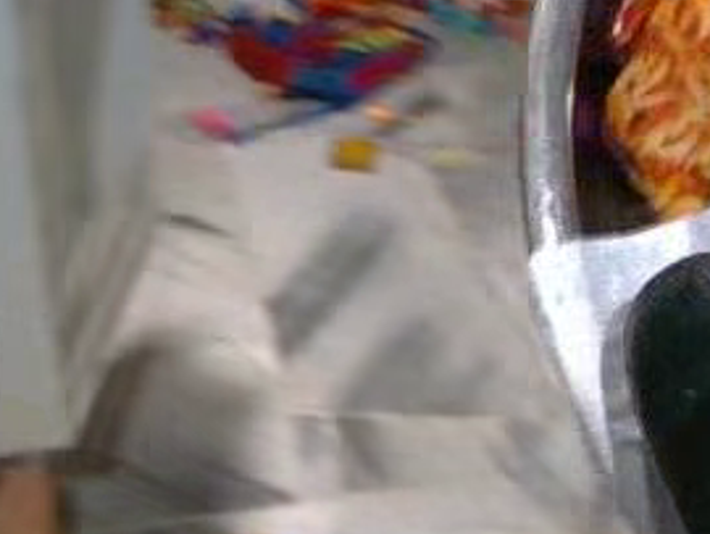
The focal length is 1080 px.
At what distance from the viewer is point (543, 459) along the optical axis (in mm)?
1183

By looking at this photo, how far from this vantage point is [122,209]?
0.928 meters

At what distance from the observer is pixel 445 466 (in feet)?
3.814

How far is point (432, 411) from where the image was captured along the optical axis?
1230mm

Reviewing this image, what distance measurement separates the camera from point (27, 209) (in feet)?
2.212

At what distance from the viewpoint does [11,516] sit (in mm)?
860

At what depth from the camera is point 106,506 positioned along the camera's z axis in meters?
1.088

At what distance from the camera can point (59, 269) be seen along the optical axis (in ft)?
2.463

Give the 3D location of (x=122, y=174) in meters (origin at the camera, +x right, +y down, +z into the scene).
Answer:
(-0.205, -0.080, 0.926)

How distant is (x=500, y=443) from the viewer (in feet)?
3.931
